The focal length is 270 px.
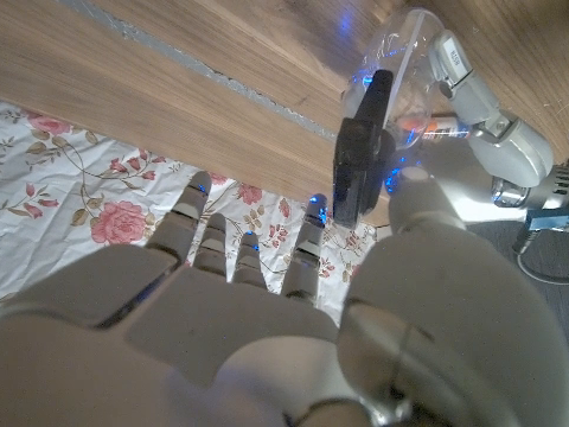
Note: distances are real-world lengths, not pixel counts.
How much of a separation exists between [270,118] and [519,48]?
11.48 inches

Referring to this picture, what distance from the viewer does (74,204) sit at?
44.3 centimetres

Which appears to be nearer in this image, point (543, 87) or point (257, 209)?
point (543, 87)

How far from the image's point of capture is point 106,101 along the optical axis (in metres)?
0.395

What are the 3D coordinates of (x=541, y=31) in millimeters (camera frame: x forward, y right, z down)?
(256, 246, -160)

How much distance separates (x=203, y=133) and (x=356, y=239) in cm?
53.0

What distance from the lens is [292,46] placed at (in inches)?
11.42

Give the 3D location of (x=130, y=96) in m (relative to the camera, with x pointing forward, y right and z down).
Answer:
(0.382, -0.216, -0.152)

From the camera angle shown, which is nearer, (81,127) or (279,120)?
(279,120)

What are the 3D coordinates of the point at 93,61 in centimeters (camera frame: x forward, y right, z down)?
(32.9, -23.1, -17.0)

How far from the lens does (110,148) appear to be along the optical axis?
492mm

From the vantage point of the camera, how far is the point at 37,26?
11.51 inches

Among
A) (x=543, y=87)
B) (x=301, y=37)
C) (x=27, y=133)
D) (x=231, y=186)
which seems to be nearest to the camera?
(x=301, y=37)

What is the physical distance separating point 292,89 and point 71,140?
0.393 meters

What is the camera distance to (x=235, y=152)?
0.502 meters

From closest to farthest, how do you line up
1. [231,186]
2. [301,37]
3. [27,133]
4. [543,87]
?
[301,37], [543,87], [27,133], [231,186]

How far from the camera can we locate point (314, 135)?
434 mm

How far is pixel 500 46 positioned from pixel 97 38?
42.7cm

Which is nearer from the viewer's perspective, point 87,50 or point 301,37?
point 301,37

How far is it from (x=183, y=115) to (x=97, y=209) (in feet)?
0.708

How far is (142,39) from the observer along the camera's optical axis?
0.977 ft

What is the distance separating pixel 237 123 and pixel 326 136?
0.143m

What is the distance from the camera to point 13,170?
41.4cm
